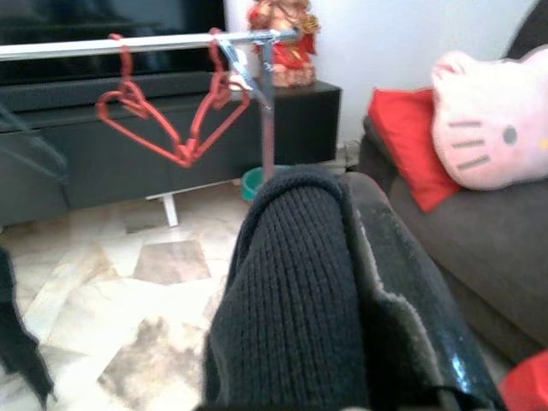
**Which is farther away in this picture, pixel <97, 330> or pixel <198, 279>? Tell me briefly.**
As for pixel <97, 330> and pixel <198, 279>, the farther away is pixel <198, 279>.

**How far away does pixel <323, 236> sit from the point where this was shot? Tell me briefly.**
Pixel <323, 236> appears at a camera distance of 6.2 cm.

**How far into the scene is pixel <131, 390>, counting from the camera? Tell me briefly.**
Seen from the camera, pixel <131, 390> lies at a depth of 89.6 cm.

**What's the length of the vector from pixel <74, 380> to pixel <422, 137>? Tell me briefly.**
Pixel <74, 380> and pixel <422, 137> are 113.1 cm apart.

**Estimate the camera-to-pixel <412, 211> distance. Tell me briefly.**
Pixel <412, 211> sits 103.0 cm from the camera.

